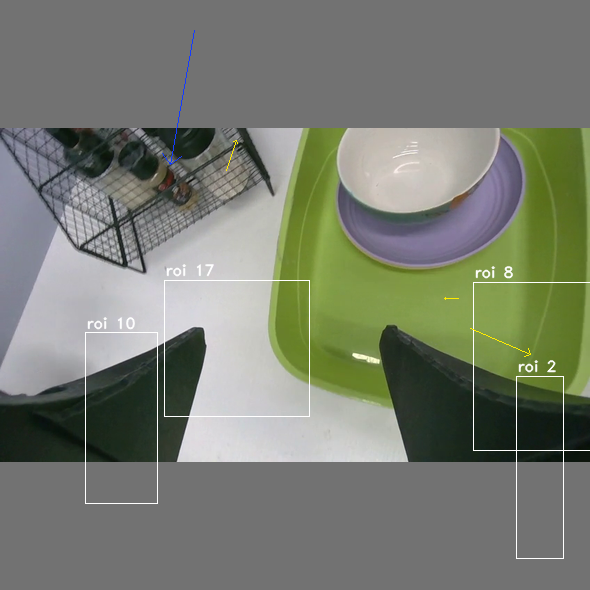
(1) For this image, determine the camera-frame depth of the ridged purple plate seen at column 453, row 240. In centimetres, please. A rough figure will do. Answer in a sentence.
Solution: The camera is separated from the ridged purple plate seen at column 453, row 240 by 34 cm.
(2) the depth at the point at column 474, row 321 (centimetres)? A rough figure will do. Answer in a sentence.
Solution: The camera sees the point at column 474, row 321 at a depth of 33 cm.
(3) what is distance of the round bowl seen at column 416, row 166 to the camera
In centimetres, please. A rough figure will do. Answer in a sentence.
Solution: The round bowl seen at column 416, row 166 sits 35 cm from the camera.
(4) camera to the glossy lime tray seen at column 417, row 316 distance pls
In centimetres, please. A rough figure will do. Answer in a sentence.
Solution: Measured from the camera, the glossy lime tray seen at column 417, row 316 is 35 cm away.
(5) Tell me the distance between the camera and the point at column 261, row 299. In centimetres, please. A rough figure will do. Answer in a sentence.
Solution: Relative to the camera, the point at column 261, row 299 sits at a depth of 42 cm.
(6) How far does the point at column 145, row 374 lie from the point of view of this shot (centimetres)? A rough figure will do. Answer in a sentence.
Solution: The camera sees the point at column 145, row 374 at a depth of 9 cm.
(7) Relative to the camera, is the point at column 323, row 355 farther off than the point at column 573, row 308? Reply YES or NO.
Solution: YES
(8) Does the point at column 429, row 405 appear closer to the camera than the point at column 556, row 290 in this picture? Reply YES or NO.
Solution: YES
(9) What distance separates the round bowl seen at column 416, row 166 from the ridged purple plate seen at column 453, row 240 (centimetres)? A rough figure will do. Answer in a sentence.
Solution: The round bowl seen at column 416, row 166 and the ridged purple plate seen at column 453, row 240 are 10 cm apart.
